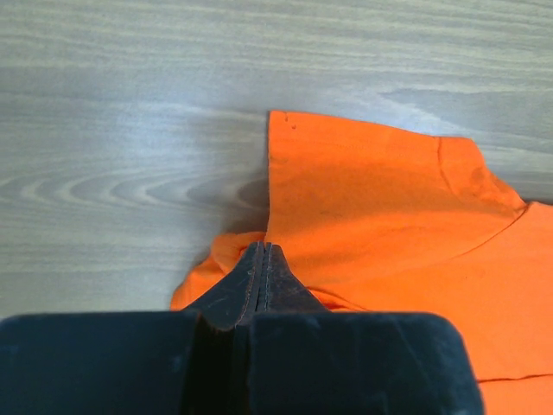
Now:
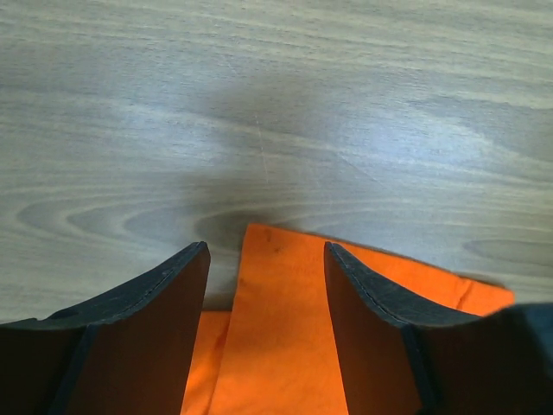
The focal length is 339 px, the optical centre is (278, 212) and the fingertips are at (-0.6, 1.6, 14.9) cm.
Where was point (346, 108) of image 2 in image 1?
[337, 101]
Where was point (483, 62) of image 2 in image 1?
[428, 64]
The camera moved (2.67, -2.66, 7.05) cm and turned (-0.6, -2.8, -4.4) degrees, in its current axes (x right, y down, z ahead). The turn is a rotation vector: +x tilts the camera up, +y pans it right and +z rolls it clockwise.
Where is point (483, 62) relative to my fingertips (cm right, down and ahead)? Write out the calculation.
Match in image 1: (428, 64)
Lens distortion: small
Without the rotation = (428, 64) rotated by (0.6, 2.8, 4.4) degrees = (460, 69)
Shift in x = 460 − 483 = -23 px
Pixels from centre = 460 − 278 = 182 px
Depth = (focal length × move right − pixels from centre × move ahead) / shift = (339 × 2.67 − 182 × 7.05) / (-23) = (905.13 − 1283.1) / (-23) = -377.97 / (-23) = 16.4 cm
Right of the camera ≈ 10.1 cm
Down from the camera ≈ -7.3 cm
From the fingertips = (right, down, depth) − fingertips = (10.1, -7.3, 16.4) − (-0.6, 1.6, 14.9) = (10.7, -8.9, 1.5) cm
Between the fingers? no
